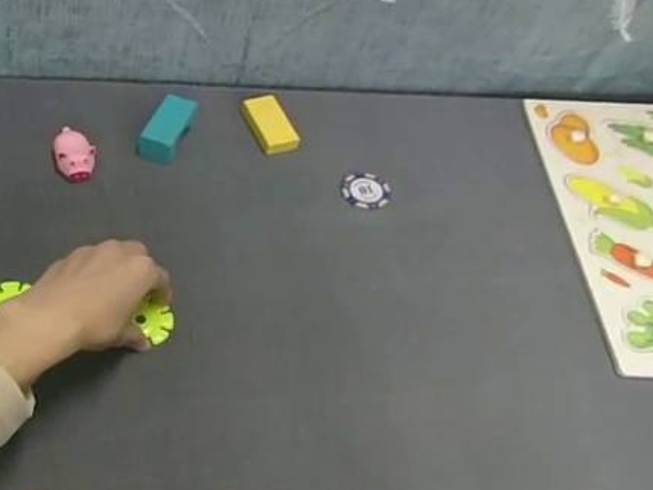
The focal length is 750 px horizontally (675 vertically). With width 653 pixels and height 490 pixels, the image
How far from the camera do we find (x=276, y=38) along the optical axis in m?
0.67

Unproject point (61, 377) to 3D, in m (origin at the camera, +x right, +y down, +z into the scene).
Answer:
(-0.184, 0.105, 0.505)

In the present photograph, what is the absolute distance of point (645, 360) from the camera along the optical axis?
63.8cm

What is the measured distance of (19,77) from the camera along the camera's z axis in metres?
0.64

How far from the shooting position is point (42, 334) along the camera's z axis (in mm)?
395

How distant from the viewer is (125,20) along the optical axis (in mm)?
619

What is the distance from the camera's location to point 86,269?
0.45 m

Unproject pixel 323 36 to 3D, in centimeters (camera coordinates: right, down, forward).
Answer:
(-0.5, -20.4, 68.1)

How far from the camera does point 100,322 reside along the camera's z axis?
43.0cm

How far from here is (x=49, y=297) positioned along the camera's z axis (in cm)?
41.5

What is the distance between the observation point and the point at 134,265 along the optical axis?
47.4 centimetres
